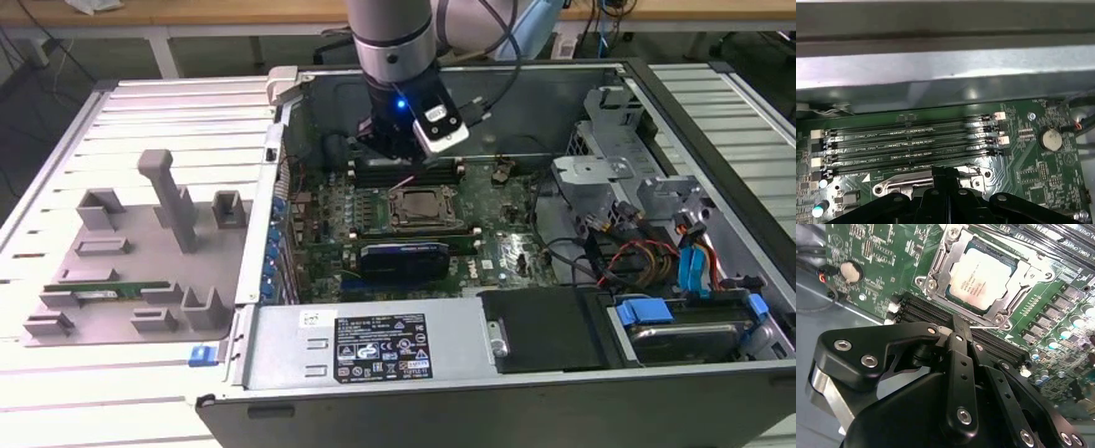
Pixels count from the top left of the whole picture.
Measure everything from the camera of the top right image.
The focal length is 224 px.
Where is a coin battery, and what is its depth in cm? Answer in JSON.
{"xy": [1049, 138], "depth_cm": 20.7}
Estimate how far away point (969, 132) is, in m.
0.200
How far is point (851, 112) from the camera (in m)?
0.179
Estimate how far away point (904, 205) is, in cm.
10.2
